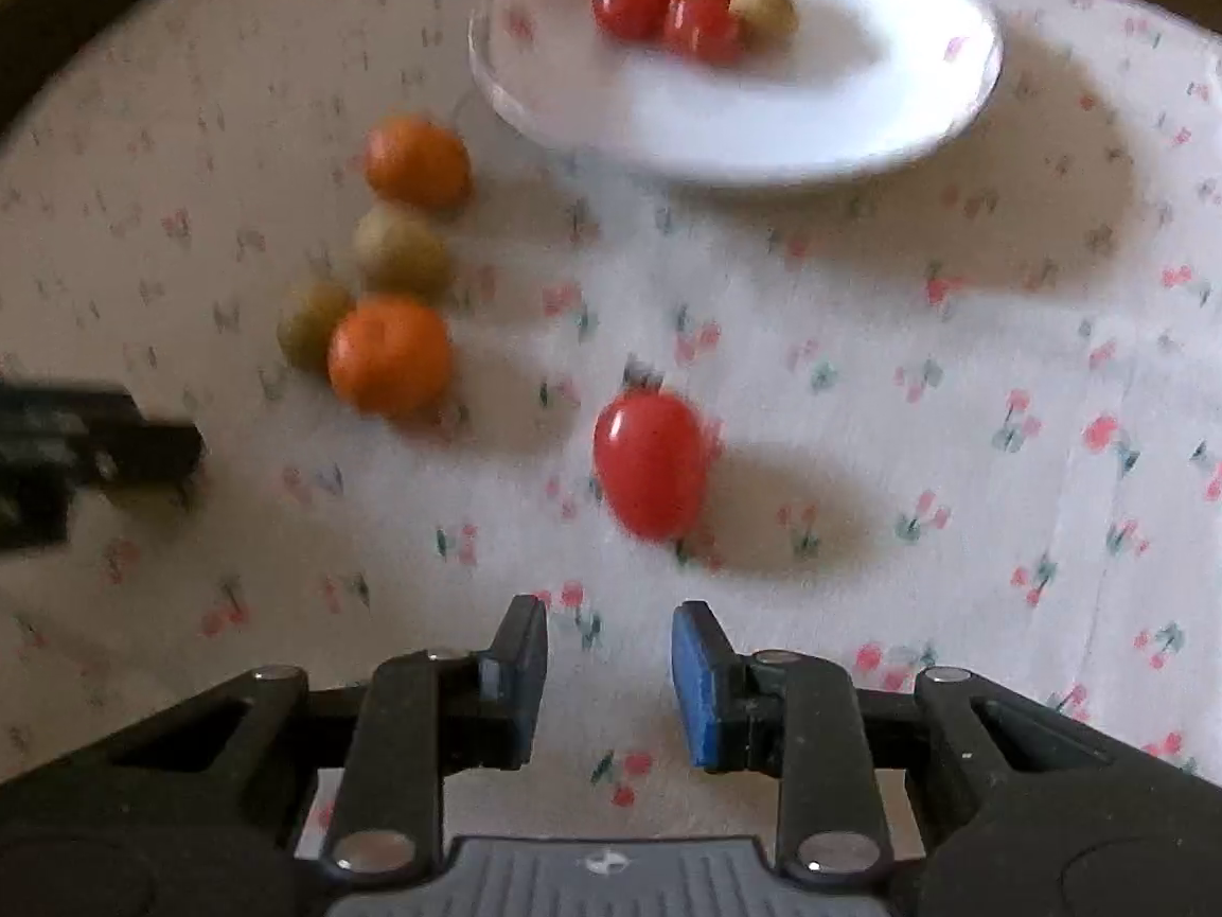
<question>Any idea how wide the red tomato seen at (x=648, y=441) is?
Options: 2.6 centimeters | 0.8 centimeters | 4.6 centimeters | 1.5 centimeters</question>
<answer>2.6 centimeters</answer>
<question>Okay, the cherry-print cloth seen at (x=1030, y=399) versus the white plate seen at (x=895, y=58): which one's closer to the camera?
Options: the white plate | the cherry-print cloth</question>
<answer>the cherry-print cloth</answer>
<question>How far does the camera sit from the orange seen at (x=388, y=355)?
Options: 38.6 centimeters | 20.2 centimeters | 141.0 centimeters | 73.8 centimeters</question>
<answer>20.2 centimeters</answer>
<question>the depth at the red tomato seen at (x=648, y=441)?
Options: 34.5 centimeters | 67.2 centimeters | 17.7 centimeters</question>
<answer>17.7 centimeters</answer>
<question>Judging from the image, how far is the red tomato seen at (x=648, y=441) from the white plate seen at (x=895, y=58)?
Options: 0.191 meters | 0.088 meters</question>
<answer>0.191 meters</answer>
